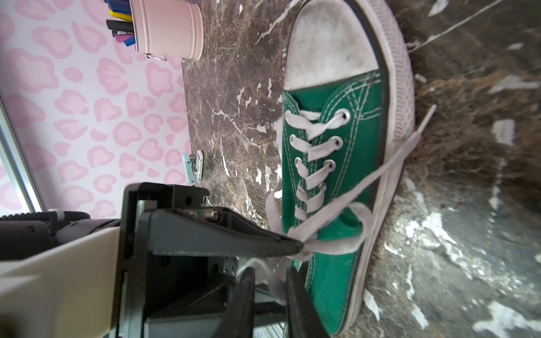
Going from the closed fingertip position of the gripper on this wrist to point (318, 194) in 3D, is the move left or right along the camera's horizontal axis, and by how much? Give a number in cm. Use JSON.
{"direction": "right", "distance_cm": 3.6}

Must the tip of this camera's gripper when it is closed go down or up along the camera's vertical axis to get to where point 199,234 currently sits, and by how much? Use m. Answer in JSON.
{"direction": "up", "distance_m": 0.019}

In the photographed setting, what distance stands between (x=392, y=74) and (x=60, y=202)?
80.8 centimetres

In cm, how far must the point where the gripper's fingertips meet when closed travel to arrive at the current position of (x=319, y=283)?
9.1

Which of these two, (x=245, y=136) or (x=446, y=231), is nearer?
(x=446, y=231)

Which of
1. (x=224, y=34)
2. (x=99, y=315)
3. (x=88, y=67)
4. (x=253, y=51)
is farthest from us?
(x=88, y=67)

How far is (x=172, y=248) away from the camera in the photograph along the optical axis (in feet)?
0.325

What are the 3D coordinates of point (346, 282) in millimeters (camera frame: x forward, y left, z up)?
(144, -58, -80)

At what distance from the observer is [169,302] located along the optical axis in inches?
4.36

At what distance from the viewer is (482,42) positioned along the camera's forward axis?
0.090m

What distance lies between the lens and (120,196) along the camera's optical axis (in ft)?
2.027

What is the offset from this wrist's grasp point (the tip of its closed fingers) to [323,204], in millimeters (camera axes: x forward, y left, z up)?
(51, -42, 25)

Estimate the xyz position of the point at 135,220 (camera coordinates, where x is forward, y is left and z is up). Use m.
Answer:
(0.113, 0.080, -0.029)

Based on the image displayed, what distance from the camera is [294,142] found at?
0.148 meters

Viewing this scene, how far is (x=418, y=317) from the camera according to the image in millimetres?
133

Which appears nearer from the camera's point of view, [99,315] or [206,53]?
[99,315]

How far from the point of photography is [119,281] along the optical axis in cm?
10.5

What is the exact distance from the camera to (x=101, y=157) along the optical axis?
0.564 metres

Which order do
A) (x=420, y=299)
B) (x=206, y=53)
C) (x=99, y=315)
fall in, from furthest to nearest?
(x=206, y=53)
(x=420, y=299)
(x=99, y=315)

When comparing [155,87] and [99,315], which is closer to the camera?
[99,315]

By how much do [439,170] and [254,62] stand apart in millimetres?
224

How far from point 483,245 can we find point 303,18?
16.0 centimetres

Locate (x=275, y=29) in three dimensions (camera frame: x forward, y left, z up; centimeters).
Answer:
(20.4, -0.6, 14.1)

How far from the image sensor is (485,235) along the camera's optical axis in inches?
3.92

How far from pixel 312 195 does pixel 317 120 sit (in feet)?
0.166

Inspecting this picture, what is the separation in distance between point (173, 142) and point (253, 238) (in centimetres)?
65.8

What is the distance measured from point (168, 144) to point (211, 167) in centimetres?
28.1
